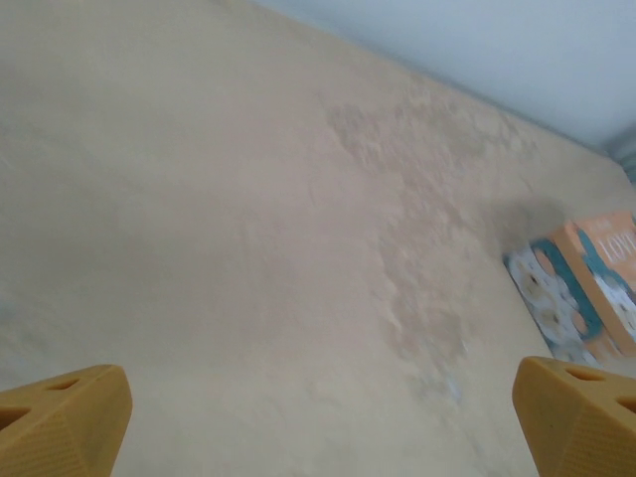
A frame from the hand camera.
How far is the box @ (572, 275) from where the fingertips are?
approx. 0.354 meters
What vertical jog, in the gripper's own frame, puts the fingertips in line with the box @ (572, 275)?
down: 0.117 meters
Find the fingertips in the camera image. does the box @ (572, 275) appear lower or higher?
higher
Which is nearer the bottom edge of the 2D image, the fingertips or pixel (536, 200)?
the fingertips
